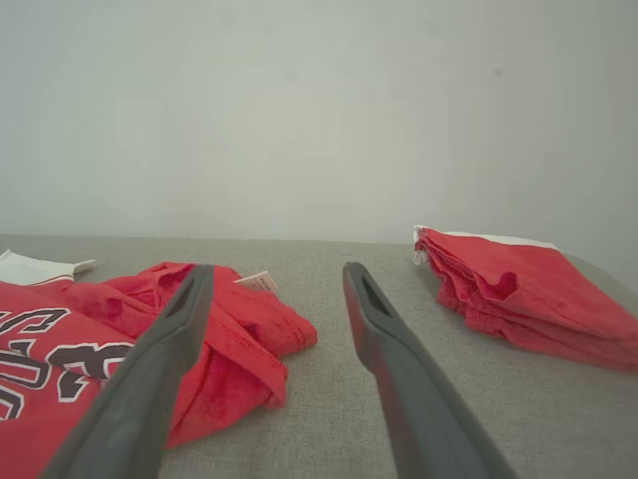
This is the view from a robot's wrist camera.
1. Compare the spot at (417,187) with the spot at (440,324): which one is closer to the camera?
The spot at (440,324)
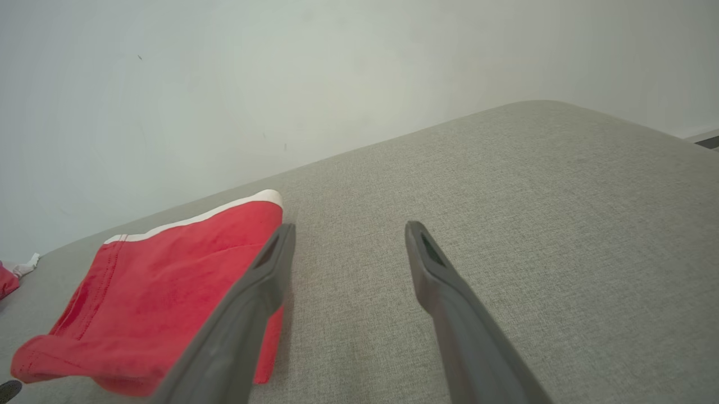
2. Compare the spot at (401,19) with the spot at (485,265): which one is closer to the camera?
The spot at (485,265)
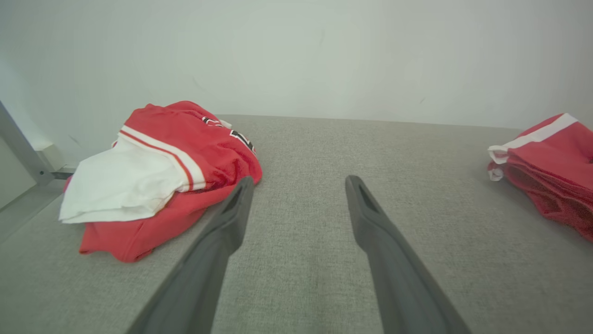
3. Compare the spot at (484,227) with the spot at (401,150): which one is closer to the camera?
The spot at (484,227)
